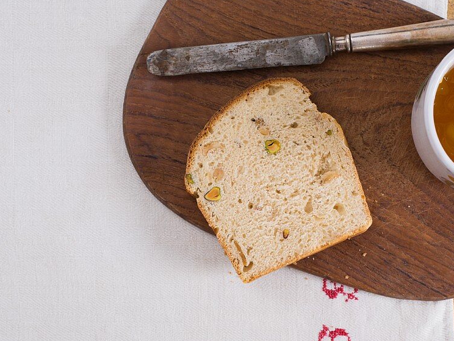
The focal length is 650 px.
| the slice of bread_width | 10.1 centimeters |
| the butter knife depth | 39.9 centimeters |
